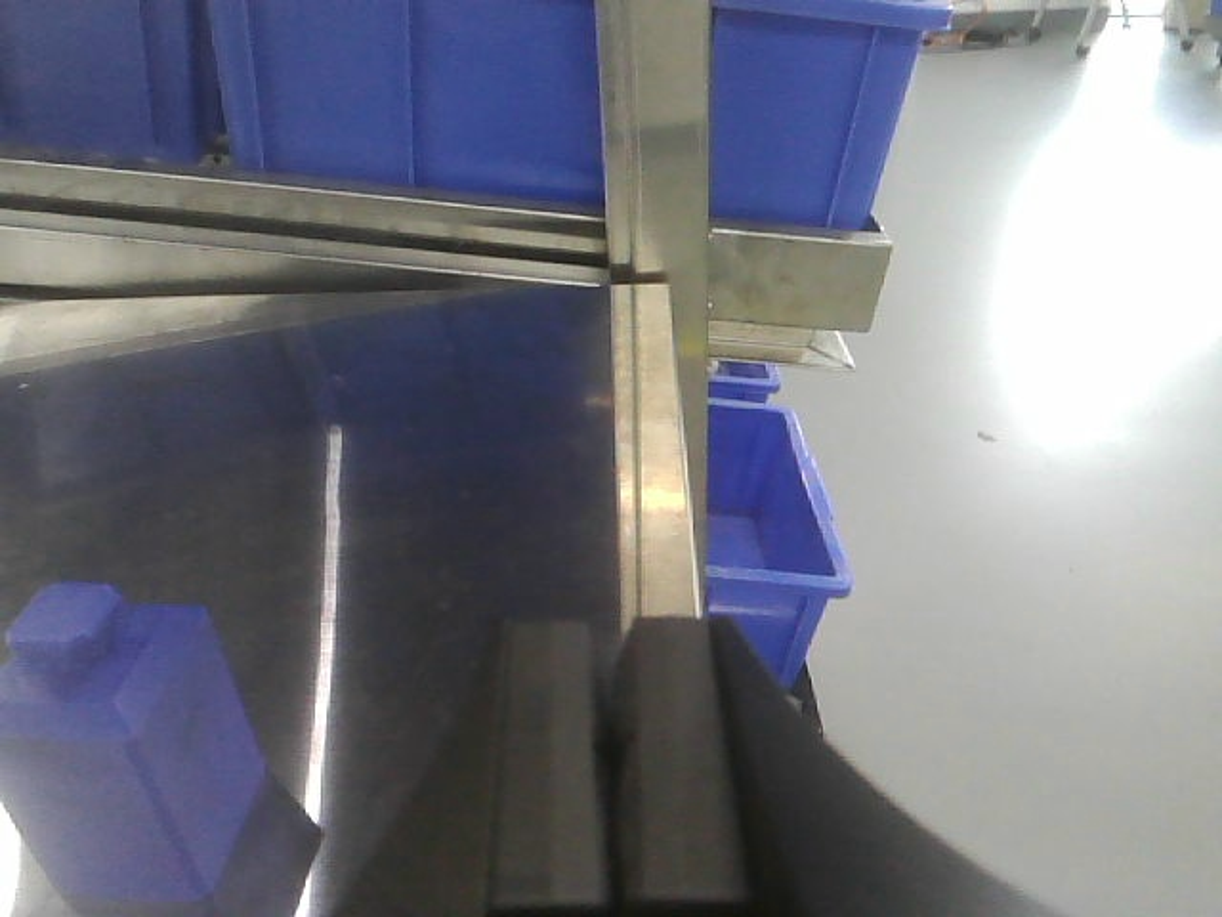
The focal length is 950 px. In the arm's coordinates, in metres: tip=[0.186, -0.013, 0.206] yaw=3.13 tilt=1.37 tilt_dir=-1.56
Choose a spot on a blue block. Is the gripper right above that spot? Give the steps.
Blue block: pixel (134, 772)
Spot straight below the gripper: (612, 667)
Error right in the image ≈ -0.113 m
Error up in the image ≈ 0.057 m, after correcting for the viewing angle (in raw pixels, the point is below the landing spot)
Image right, in the arm's axes = (cos(yaw), sin(yaw)) = (cos(3.13), sin(3.13)) = (-1.000, 0.012)
Image up, in the arm's axes = (-sin(yaw), cos(yaw)) = (-0.012, -1.000)
Move = error right × image right + error up × image up = -0.113 × (-1.000, 0.012) + 0.057 × (-0.012, -1.000) = (0.112, -0.058) m
New position = tip + move = (0.186, -0.013) + (0.112, -0.058) = (0.298, -0.071) m
Distance to move = √(0.112² + (-0.058)²) = 0.126 m
Lined up (within 0.02 m)? 0.126 ≥ 0.02, so no
